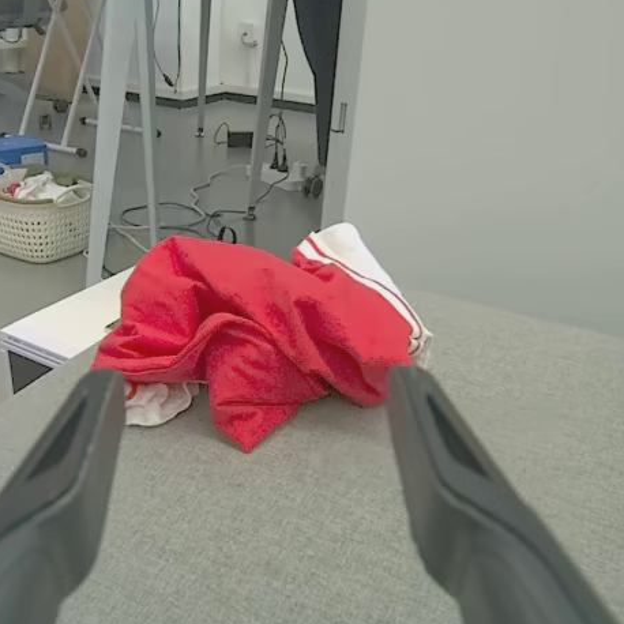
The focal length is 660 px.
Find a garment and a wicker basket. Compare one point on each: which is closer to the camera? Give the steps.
Garment: pixel (259, 333), depth: about 34.5 cm
Wicker basket: pixel (29, 215), depth: about 142.4 cm
Depths: 34.5 < 142.4
Closer: garment
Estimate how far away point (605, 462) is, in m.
0.342
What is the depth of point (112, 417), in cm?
9.8
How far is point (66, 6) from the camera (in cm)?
267.0
